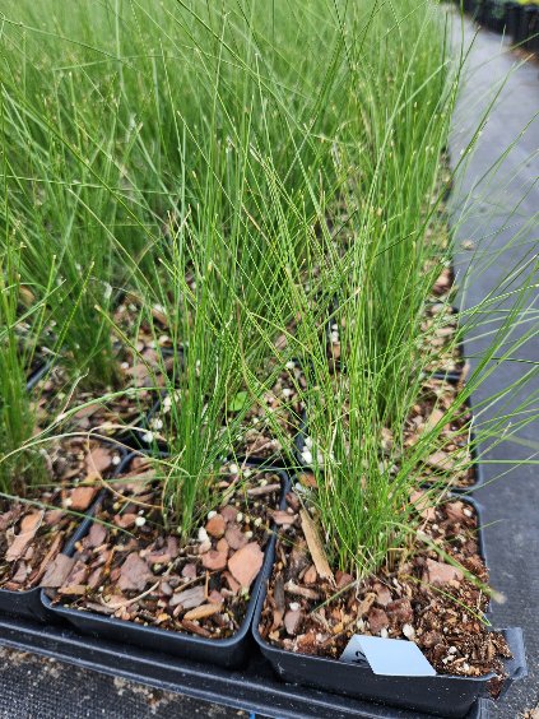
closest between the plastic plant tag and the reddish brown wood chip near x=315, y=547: plastic plant tag
